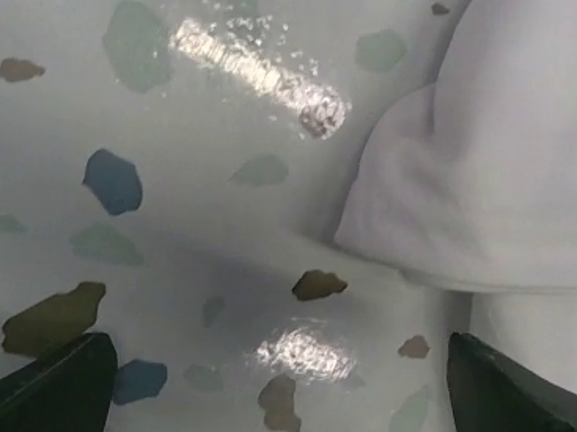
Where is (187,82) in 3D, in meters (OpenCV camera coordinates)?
(-0.023, -0.031, 0.146)

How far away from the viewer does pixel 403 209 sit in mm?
147

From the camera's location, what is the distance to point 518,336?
0.553 ft

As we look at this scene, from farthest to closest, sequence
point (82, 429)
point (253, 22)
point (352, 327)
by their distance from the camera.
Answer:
1. point (352, 327)
2. point (253, 22)
3. point (82, 429)

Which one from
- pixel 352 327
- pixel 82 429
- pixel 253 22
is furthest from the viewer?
pixel 352 327

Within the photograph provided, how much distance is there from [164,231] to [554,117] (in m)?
0.096

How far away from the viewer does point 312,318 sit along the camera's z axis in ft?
0.550

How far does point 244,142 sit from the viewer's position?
0.153m

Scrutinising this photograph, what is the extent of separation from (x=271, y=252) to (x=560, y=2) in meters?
0.093

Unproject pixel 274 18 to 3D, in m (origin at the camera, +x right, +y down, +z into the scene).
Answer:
(-0.003, -0.047, 0.149)

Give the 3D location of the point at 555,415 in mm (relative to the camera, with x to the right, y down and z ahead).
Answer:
(40, 30, 89)

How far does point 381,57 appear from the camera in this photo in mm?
159

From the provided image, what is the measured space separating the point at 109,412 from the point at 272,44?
101mm

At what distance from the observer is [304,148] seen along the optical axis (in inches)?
6.20

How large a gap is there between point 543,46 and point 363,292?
0.078 metres

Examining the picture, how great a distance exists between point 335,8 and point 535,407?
0.343 feet

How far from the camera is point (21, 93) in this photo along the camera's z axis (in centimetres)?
13.6

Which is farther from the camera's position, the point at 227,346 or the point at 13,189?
the point at 227,346

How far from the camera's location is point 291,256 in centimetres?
16.2

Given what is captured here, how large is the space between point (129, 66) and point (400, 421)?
0.415 ft

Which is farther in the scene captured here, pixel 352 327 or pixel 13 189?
pixel 352 327

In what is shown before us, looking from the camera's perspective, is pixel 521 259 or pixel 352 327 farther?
pixel 352 327

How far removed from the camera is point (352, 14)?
0.155 meters
